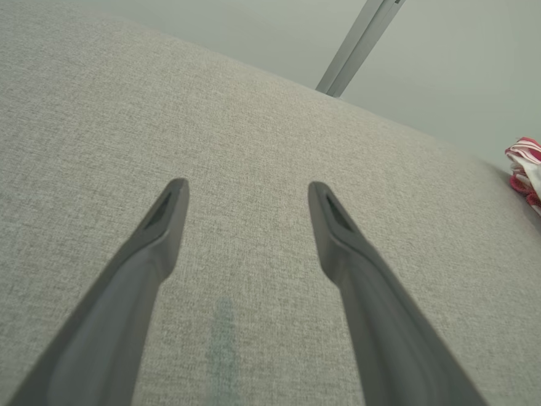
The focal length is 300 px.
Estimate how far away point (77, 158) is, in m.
0.169
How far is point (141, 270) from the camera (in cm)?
7.4
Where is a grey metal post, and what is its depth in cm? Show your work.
Location: (368, 24)
Endpoints: (357, 16), (383, 33)
Size in pixels = √((383 - 357)² + (33 - 16)²) = 31 px
True size ≈ 6.1 cm
Distance = focal length × true size / size in pixels = 300 × 6.1 / 31 = 59.0 cm
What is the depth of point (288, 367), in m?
0.136
